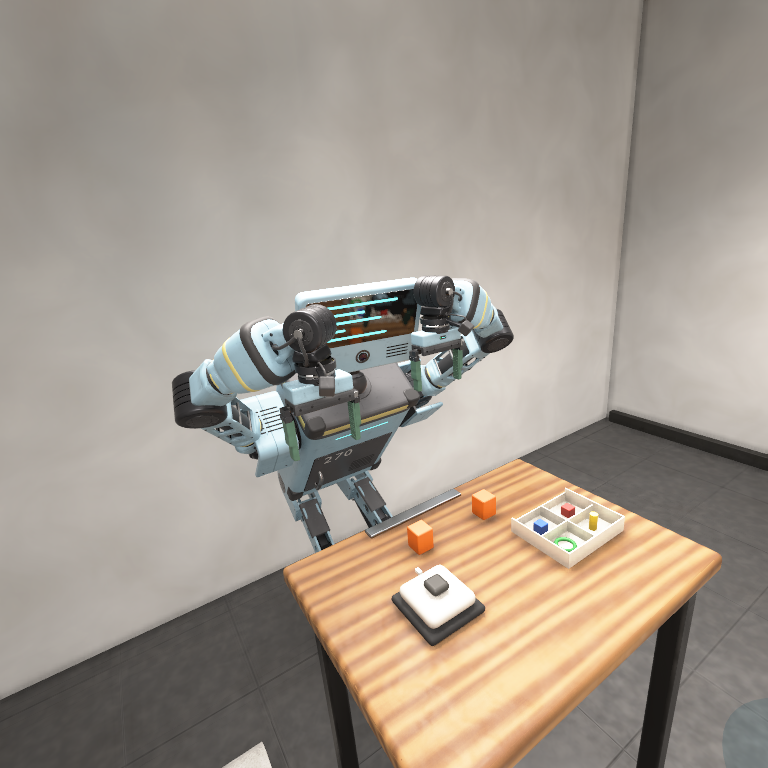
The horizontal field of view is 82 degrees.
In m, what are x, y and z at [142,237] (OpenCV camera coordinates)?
(-0.792, -0.480, 1.434)

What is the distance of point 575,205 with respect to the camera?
2.531 m

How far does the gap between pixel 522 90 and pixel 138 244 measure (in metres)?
1.904

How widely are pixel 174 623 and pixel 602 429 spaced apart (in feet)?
9.172

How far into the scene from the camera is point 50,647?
61.90 inches

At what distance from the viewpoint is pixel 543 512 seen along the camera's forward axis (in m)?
0.962

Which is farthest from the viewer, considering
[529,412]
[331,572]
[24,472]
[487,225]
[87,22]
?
[529,412]

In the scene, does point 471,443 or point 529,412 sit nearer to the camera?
point 471,443

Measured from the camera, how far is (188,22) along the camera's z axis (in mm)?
1367

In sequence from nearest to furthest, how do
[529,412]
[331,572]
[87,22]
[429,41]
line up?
[331,572]
[87,22]
[429,41]
[529,412]

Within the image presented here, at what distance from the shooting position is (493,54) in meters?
1.995

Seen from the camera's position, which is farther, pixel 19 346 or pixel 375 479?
pixel 375 479

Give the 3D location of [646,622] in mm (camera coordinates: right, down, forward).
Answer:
(422, 383, 703)

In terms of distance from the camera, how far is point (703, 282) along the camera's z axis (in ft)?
8.277

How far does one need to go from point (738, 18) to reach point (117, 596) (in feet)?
12.459

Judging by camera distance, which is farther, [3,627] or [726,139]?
[726,139]

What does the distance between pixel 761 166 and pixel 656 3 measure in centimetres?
108.9

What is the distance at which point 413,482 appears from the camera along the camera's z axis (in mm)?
2350

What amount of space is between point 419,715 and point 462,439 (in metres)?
1.929

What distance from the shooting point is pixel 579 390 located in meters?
2.989

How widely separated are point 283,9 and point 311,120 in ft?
1.105

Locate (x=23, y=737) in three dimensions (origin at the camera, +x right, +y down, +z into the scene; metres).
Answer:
(-1.151, 1.129, 1.396)

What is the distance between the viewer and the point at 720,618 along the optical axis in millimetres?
1594
